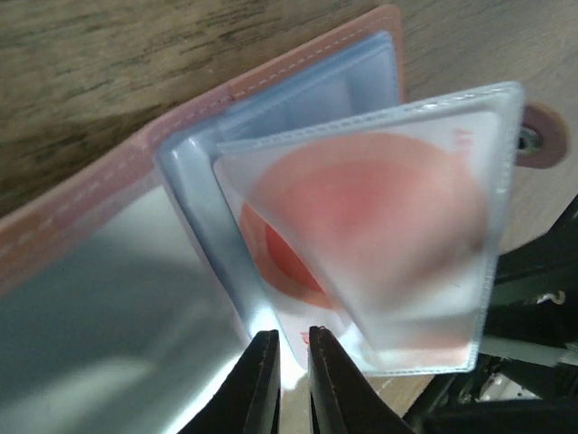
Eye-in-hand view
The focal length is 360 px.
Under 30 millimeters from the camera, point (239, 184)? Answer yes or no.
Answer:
No
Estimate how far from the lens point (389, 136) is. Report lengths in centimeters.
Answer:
6.5 centimeters
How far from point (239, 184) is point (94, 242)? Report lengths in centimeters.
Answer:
3.1 centimeters
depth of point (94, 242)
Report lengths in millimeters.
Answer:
70 millimeters
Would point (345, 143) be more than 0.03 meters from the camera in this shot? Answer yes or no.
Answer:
Yes
